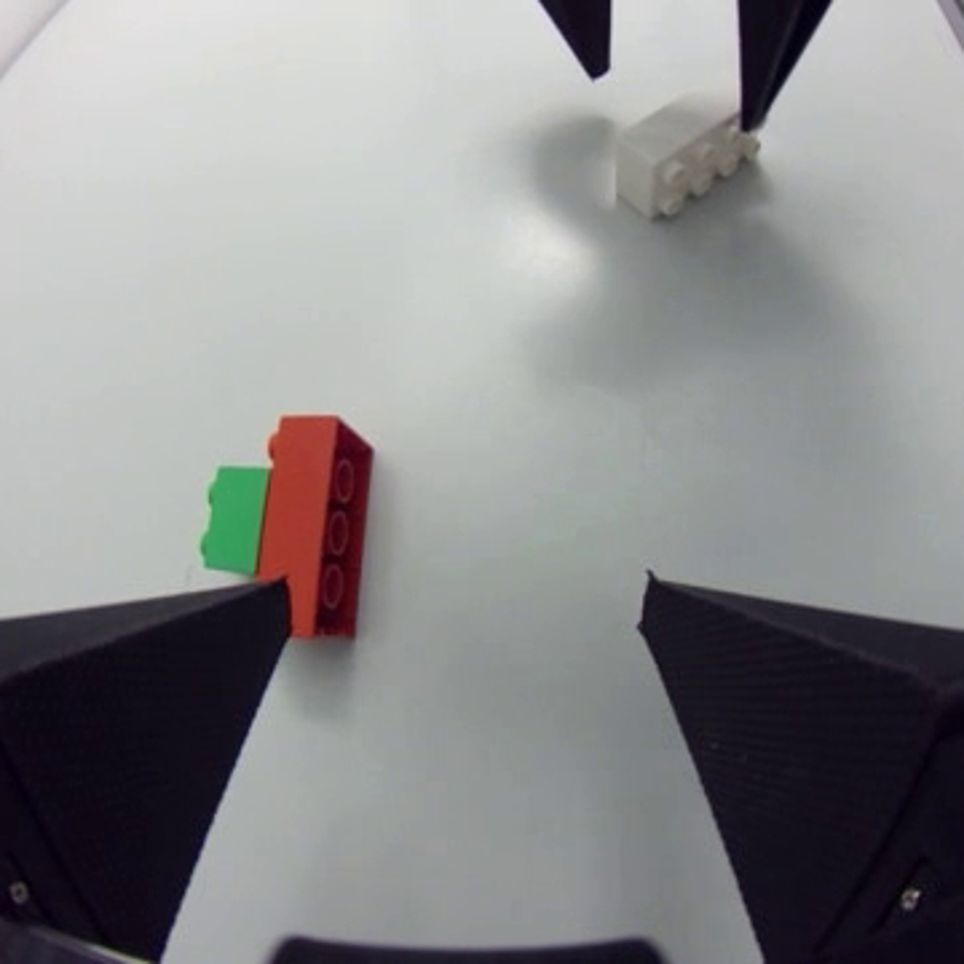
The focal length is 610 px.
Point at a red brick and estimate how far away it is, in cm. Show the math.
Position in the image: (325, 523)
Endpoints: (302, 639), (324, 415)
Apparent span = √((324 − 302)² + (639 − 415)²) = 225 px
Physical span ≈ 6.3 cm
Depth = focal length × physical span / apparent span = 610 × 6.3 / 225 = 17.1 cm
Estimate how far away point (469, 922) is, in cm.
14.4
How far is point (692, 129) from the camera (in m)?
0.19
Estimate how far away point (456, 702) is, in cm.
16.9
